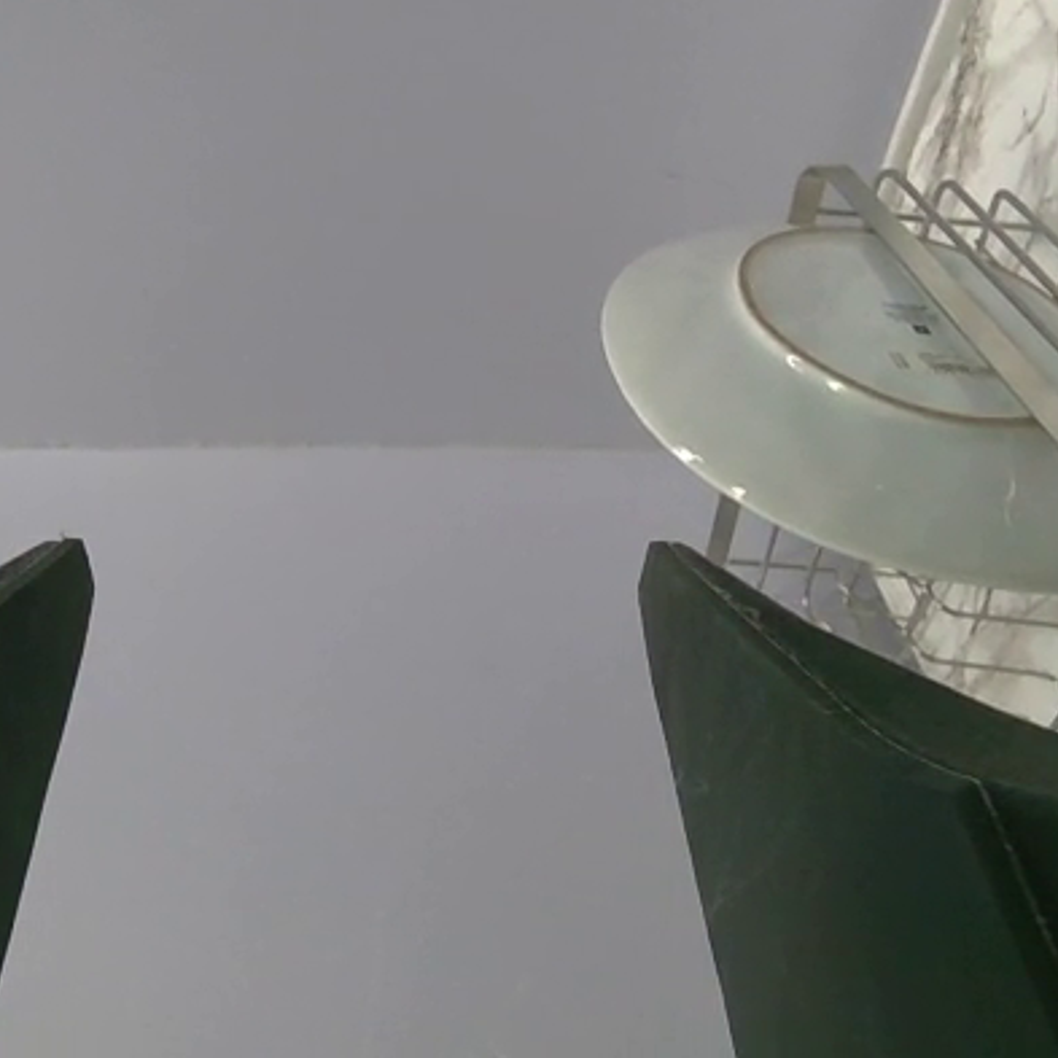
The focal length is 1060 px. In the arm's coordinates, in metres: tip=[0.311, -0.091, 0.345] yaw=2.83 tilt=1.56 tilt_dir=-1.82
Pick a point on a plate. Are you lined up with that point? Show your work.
Plate: pixel (787, 362)
Spot straight below the gripper: right of the image
Gap right in the image: about -0.121 m
Gap up in the image: about 0.149 m
Image right, in the arm's axes = (cos(yaw), sin(yaw)) = (cos(2.83), sin(2.83)) = (-0.952, 0.307)
Image up, in the arm's axes = (-sin(yaw), cos(yaw)) = (-0.307, -0.952)
Move = gap right * image right + gap up * image up = -0.121 * (-0.952, 0.307) + 0.149 * (-0.307, -0.952) = (0.069, -0.179) m
New position = tip + move = (0.311, -0.091) + (0.069, -0.179) = (0.380, -0.270) m
Distance to move = sqrt(0.069^2 + (-0.179)^2) = 0.192 m
Lined up (within 0.02 m)? 0.192 >= 0.02, so no
